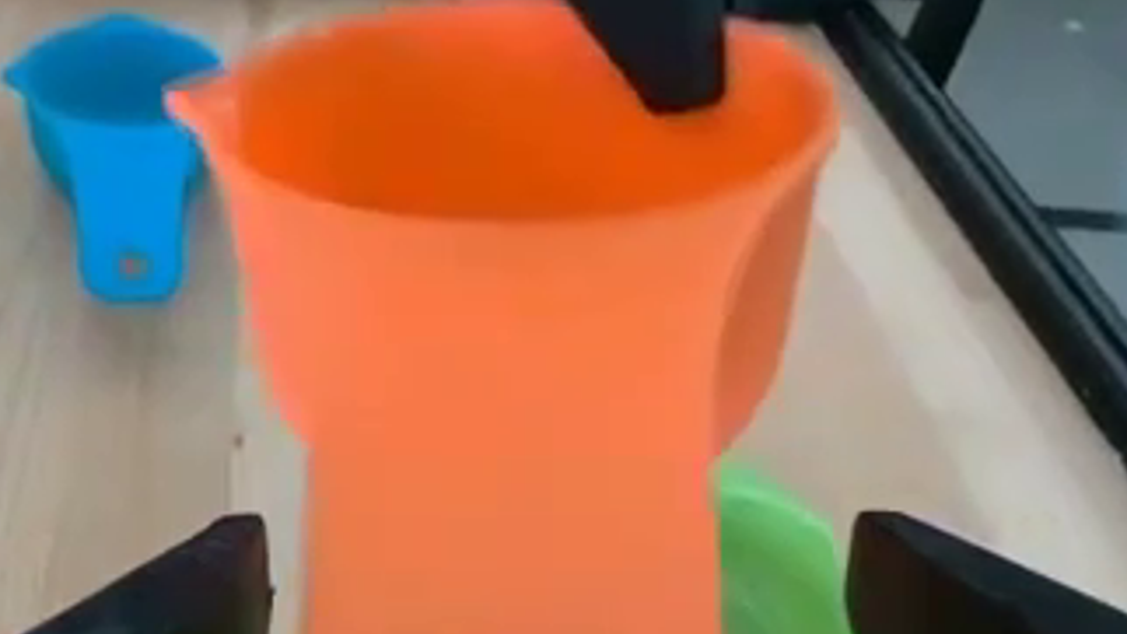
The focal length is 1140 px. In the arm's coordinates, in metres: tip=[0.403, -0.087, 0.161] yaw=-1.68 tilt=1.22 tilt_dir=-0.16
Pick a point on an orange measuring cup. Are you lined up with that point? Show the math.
Orange measuring cup: pixel (523, 246)
Where the gripper would land if lowered straight down: (556, 558)
Offset right in the image ≈ -0.007 m
Offset up in the image ≈ 0.017 m
Image right, in the arm's axes = (cos(yaw), sin(yaw)) = (cos(-1.68), sin(-1.68)) = (-0.109, -0.994)
Image up, in the arm's axes = (-sin(yaw), cos(yaw)) = (0.994, -0.109)
Move = offset right × image right + offset up × image up = -0.007 × (-0.109, -0.994) + 0.017 × (0.994, -0.109) = (0.018, 0.005) m
New position = tip + move = (0.403, -0.087) + (0.018, 0.005) = (0.421, -0.082) m
Length of the move = √(0.018² + 0.005²) = 0.019 m
Lined up (within 0.02 m)? 0.019 < 0.02, so yes
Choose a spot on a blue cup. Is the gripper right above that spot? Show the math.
Blue cup: pixel (96, 75)
Where the gripper would land if lowered straight down: (556, 558)
Offset right in the image ≈ -0.123 m
Offset up in the image ≈ 0.309 m
Image right, in the arm's axes = (cos(yaw), sin(yaw)) = (cos(-1.68), sin(-1.68)) = (-0.109, -0.994)
Image up, in the arm's axes = (-sin(yaw), cos(yaw)) = (0.994, -0.109)
Move = offset right × image right + offset up × image up = -0.123 × (-0.109, -0.994) + 0.309 × (0.994, -0.109) = (0.321, 0.089) m
New position = tip + move = (0.403, -0.087) + (0.321, 0.089) = (0.724, 0.002) m
Length of the move = √(0.321² + 0.089²) = 0.333 m
Lined up (within 0.02 m)? 0.333 ≥ 0.02, so no
